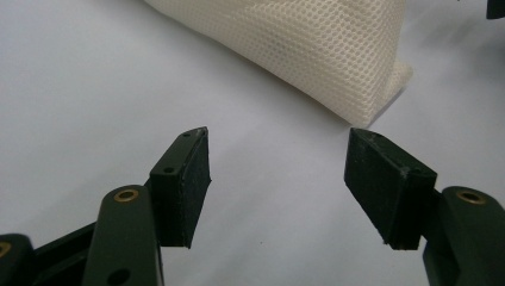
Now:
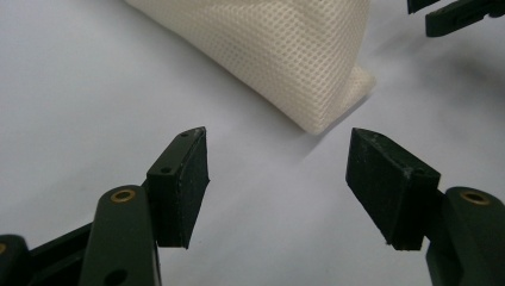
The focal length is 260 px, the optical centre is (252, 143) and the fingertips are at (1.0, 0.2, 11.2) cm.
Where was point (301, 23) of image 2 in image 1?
[346, 14]
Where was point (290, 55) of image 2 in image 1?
[336, 47]
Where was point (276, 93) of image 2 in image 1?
[322, 87]
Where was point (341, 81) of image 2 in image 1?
[387, 71]
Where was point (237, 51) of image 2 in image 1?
[280, 48]
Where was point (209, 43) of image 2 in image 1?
[249, 43]
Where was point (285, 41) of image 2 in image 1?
[331, 33]
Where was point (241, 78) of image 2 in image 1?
[282, 75]
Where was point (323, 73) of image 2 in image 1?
[370, 63]
